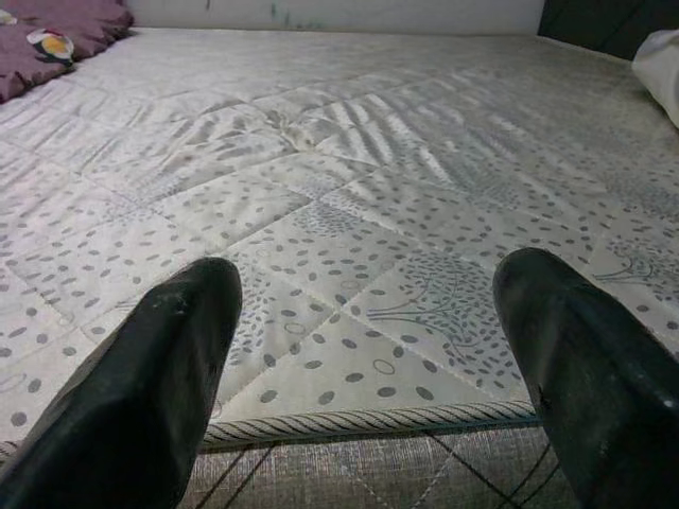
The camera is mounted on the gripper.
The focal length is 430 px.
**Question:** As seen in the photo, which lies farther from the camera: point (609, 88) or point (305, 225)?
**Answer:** point (609, 88)

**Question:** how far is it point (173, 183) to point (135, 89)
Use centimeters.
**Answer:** 36.7

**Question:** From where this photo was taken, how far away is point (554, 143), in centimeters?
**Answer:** 51.9

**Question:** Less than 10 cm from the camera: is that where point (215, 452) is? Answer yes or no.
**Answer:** No.

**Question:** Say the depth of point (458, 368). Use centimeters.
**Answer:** 21.9

